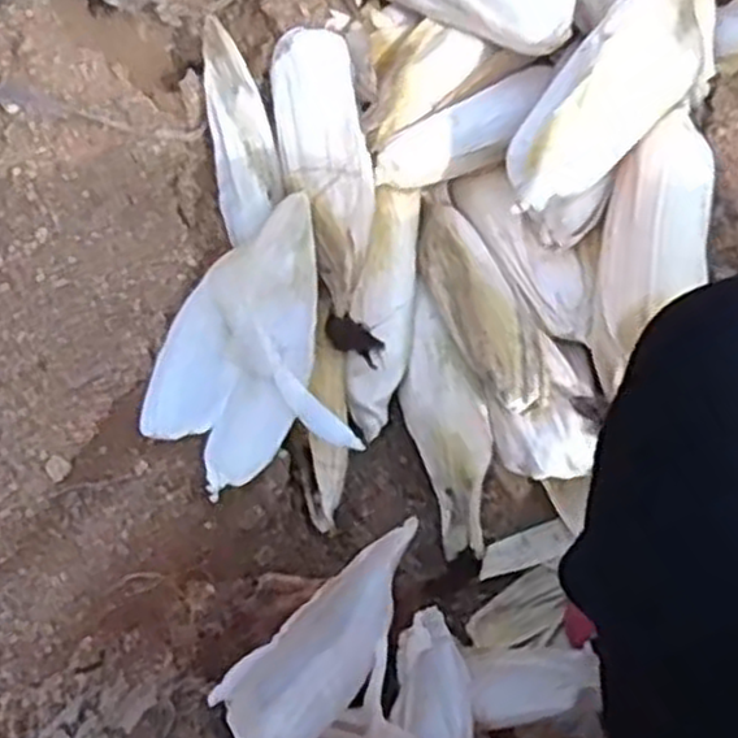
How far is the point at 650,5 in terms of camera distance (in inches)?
28.17

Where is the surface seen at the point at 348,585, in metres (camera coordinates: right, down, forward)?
(-0.016, 0.148, 0.635)

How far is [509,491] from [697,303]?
411 mm

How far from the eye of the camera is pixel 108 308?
0.650m

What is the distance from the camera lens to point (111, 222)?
0.673m

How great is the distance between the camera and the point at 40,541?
61.4cm

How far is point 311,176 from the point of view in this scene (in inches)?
27.66

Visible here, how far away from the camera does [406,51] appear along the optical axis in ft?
2.606

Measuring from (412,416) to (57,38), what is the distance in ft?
1.338

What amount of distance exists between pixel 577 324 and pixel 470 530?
18.4cm

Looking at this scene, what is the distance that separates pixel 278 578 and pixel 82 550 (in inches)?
5.38

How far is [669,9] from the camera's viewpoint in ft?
2.398

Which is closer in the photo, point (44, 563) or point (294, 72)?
point (44, 563)

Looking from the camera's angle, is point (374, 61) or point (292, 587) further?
point (374, 61)

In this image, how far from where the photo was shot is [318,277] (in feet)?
2.321

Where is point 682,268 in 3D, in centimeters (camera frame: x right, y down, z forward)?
(23.0, -7.4, 72.0)

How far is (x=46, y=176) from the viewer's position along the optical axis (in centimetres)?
67.2

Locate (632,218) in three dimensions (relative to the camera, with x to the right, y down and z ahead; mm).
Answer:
(193, -112, 720)

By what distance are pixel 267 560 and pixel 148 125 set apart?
0.345 metres

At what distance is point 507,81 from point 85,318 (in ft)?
1.354

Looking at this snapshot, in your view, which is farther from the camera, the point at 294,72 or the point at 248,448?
the point at 294,72
